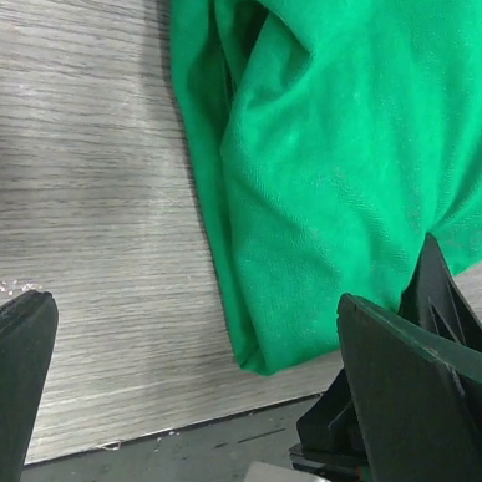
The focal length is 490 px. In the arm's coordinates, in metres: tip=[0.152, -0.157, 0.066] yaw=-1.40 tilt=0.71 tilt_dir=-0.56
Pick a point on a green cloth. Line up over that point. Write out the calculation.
Green cloth: pixel (381, 95)
Where the gripper would land: (128, 245)
Error right in the image ≈ 0.097 m
Error up in the image ≈ 0.055 m
Image right, in the arm's axes = (cos(yaw), sin(yaw)) = (cos(-1.40), sin(-1.40)) = (0.170, -0.985)
Image up, in the arm's axes = (-sin(yaw), cos(yaw)) = (0.985, 0.170)
Move = error right * image right + error up * image up = 0.097 * (0.170, -0.985) + 0.055 * (0.985, 0.170) = (0.071, -0.086) m
Goal = tip + move = (0.152, -0.157) + (0.071, -0.086) = (0.223, -0.243) m
Distance to move = sqrt(0.071^2 + (-0.086)^2) = 0.112 m
Lined up before moving (within 0.02 m)? 0.112 >= 0.02, so no
